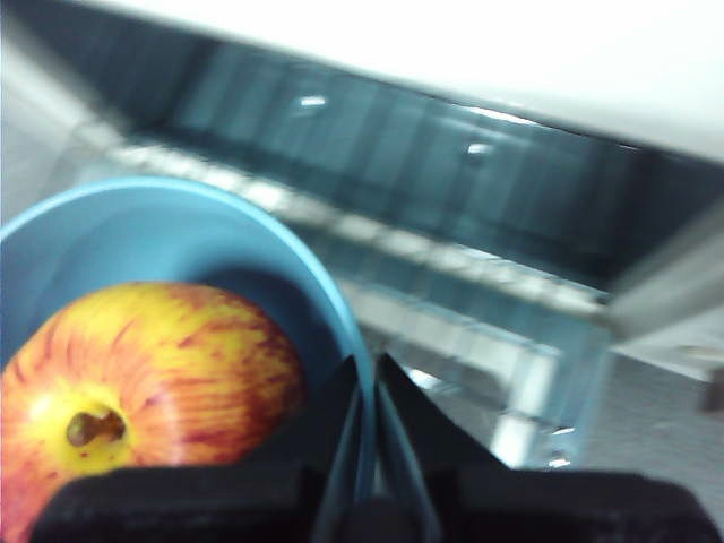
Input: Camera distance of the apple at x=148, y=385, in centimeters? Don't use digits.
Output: eleven centimetres
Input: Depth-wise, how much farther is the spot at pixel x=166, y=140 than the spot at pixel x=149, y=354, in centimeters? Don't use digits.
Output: nineteen centimetres
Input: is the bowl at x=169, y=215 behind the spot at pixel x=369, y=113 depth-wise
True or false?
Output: false
